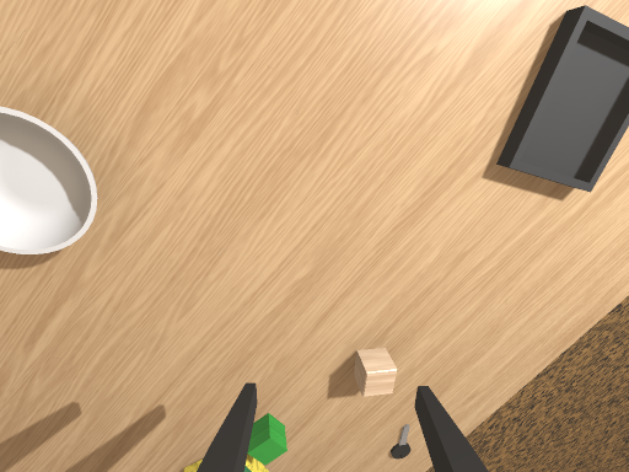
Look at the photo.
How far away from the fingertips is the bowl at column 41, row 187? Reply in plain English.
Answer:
The fingertips are 0.211 m from the bowl at column 41, row 187.
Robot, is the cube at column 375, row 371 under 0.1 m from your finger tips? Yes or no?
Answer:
No
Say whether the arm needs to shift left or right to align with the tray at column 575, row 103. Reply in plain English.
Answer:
Easy: right.
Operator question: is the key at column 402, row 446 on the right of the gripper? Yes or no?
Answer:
Yes
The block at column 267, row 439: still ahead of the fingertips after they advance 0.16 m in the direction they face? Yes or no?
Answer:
No
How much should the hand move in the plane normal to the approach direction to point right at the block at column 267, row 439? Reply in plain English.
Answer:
It needs 0.052 m to the left and 0.162 m down.
